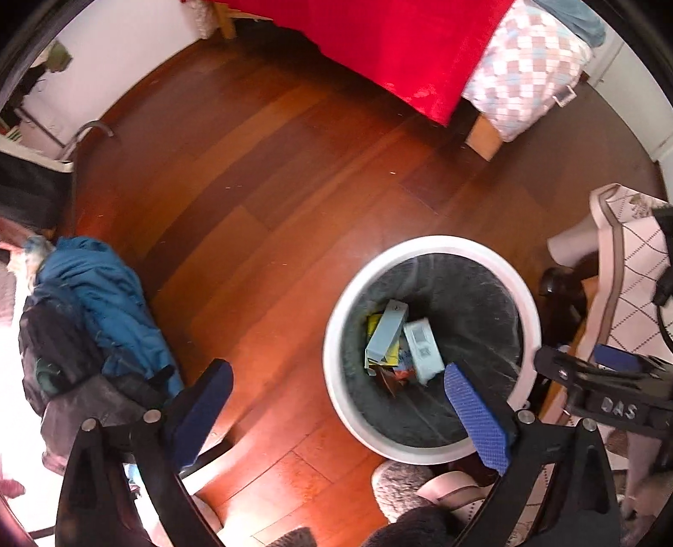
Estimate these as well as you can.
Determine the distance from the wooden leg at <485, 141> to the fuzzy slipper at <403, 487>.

83cm

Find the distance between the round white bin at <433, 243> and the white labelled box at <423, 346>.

22cm

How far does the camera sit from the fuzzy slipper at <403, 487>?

36cm

